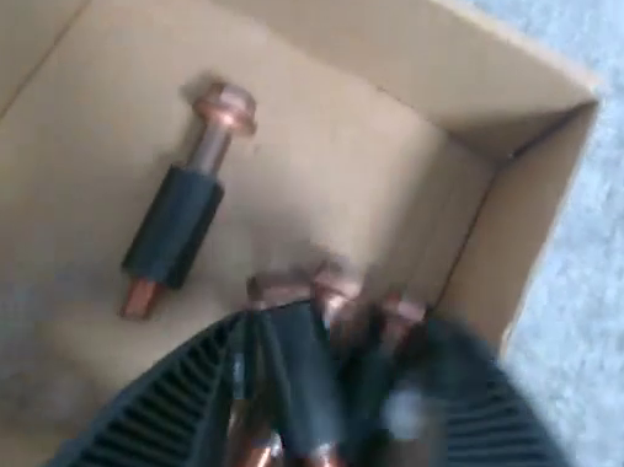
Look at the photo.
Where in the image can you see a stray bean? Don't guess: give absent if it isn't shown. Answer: absent
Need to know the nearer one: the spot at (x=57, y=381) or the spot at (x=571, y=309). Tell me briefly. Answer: The spot at (x=57, y=381) is closer to the camera.
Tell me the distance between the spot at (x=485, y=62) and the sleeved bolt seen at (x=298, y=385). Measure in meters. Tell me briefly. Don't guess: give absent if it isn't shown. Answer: That's roughly 0.097 m.
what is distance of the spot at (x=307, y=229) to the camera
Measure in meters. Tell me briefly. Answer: I'd say 0.175 m.
